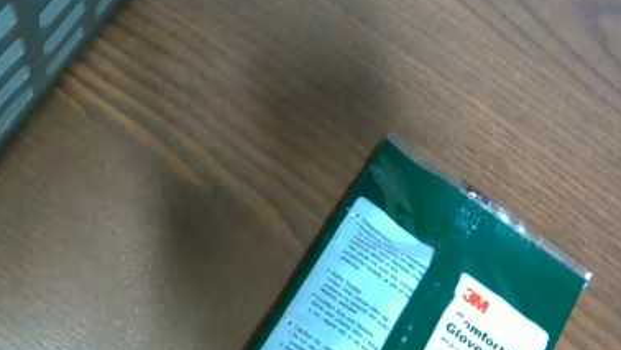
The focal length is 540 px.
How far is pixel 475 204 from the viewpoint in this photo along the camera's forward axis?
1.052 ft

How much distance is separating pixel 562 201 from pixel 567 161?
0.087 feet

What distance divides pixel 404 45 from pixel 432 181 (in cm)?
8.7

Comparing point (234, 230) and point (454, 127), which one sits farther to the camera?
point (454, 127)

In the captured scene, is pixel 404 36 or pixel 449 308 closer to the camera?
pixel 449 308

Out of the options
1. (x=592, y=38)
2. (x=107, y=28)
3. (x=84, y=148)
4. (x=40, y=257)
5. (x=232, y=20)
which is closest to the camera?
(x=40, y=257)

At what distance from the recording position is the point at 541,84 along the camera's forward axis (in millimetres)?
365

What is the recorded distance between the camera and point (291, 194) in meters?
0.293

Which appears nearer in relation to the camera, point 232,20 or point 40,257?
point 40,257

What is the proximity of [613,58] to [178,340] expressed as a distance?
337 millimetres

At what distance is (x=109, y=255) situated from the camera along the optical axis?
10.01 inches

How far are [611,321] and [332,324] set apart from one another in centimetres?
17.7

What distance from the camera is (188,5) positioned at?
305mm

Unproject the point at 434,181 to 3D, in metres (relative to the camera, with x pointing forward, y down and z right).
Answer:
(0.318, 0.004, 0.069)

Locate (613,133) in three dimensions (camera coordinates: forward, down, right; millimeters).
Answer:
(372, -25, 191)

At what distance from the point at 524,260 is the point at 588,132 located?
104 millimetres

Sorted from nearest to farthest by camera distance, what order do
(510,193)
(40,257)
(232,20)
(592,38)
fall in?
(40,257)
(232,20)
(510,193)
(592,38)

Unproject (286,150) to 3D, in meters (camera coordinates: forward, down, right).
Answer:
(0.299, -0.013, -0.014)

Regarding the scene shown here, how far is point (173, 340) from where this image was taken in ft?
0.829

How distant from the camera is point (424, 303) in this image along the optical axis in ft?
0.938

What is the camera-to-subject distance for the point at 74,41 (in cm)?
22.7

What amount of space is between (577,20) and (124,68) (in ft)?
0.985

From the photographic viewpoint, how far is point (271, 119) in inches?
11.87
